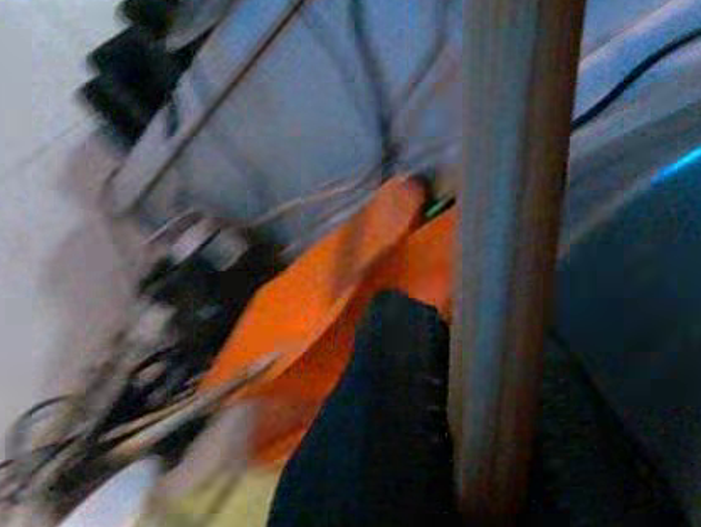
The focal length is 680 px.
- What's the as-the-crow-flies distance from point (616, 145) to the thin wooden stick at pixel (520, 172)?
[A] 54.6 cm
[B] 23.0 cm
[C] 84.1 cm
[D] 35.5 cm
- D
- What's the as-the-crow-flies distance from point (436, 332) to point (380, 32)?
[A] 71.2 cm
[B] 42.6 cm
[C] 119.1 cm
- B
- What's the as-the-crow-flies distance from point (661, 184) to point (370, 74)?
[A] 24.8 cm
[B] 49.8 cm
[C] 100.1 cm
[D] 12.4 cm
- A
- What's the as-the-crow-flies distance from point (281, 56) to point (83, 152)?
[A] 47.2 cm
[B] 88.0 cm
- A
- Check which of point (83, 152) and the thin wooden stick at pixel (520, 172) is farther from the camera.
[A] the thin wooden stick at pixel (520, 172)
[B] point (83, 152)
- B
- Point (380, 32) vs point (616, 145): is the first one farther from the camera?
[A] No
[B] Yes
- B
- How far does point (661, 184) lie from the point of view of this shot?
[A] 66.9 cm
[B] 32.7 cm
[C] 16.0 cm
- B
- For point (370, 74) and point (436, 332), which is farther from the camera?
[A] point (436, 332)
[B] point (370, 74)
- B
